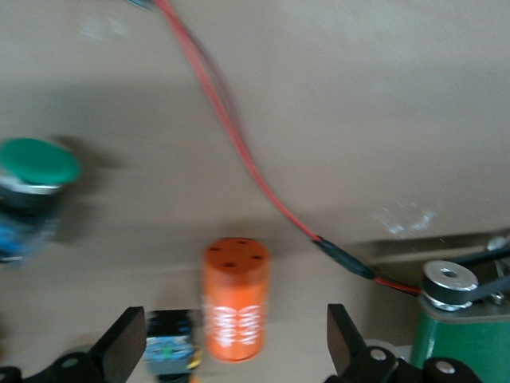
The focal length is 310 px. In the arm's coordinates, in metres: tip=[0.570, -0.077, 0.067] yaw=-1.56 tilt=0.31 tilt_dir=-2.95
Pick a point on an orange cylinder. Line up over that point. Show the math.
Orange cylinder: pixel (236, 262)
Where the gripper would land: (237, 263)
Offset right in the picture ~ -0.001 m
Offset up in the picture ~ -0.002 m
Picture right, in the arm's axes = (cos(yaw), sin(yaw)) = (cos(-1.56), sin(-1.56)) = (0.011, -1.000)
Picture up, in the arm's axes = (-sin(yaw), cos(yaw)) = (1.000, 0.011)
Move = offset right * picture right + offset up * picture up = -0.001 * (0.011, -1.000) + (-0.002) * (1.000, 0.011) = (-0.002, 0.001) m
Goal = tip + move = (0.570, -0.077) + (-0.002, 0.001) = (0.568, -0.076) m
Length of the move = sqrt((-0.002)**2 + 0.001**2) = 0.002 m
Lined up before moving (within 0.02 m)? 0.002 < 0.02, so yes
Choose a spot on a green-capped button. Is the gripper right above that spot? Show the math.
Green-capped button: pixel (36, 161)
Where the gripper would land: (237, 263)
Offset right in the picture ~ -0.113 m
Offset up in the picture ~ 0.072 m
Picture right, in the arm's axes = (cos(yaw), sin(yaw)) = (cos(-1.56), sin(-1.56)) = (0.011, -1.000)
Picture up, in the arm's axes = (-sin(yaw), cos(yaw)) = (1.000, 0.011)
Move = offset right * picture right + offset up * picture up = -0.113 * (0.011, -1.000) + 0.072 * (1.000, 0.011) = (0.071, 0.114) m
Goal = tip + move = (0.570, -0.077) + (0.071, 0.114) = (0.641, 0.037) m
Length of the move = sqrt(0.071**2 + 0.114**2) = 0.134 m
Lined up (within 0.02 m)? 0.134 >= 0.02, so no
